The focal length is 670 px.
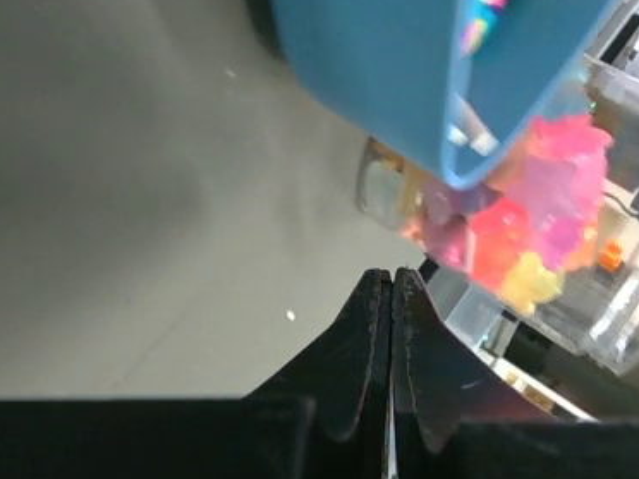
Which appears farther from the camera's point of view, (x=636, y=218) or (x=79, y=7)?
(x=636, y=218)

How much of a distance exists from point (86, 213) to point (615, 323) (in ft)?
0.486

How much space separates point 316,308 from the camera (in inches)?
10.18

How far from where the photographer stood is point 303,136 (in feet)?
0.547

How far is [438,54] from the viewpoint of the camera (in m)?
0.092

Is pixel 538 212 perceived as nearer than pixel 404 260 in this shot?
Yes

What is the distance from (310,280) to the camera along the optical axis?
0.234 m

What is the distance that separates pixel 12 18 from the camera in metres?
0.084

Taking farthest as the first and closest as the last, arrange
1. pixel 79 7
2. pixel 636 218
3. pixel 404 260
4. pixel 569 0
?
pixel 404 260, pixel 636 218, pixel 569 0, pixel 79 7

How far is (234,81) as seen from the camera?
13.0cm

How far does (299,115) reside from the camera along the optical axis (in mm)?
158

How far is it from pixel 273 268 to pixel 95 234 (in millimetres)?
83

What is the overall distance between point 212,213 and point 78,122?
52mm

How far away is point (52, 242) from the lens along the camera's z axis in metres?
0.116

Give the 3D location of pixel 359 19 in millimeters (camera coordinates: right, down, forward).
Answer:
(6, -33, 99)

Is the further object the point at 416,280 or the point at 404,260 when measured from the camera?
the point at 404,260

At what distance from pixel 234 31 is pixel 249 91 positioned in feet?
0.056

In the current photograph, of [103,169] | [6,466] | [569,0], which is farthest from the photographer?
[569,0]

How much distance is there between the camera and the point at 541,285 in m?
0.201

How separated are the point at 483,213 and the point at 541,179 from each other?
0.78 inches

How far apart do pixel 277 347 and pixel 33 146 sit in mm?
156

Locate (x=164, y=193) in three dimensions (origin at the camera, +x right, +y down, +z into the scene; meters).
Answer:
(-0.030, -0.009, 0.133)

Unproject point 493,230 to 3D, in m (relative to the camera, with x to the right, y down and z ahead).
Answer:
(0.052, -0.003, 0.196)
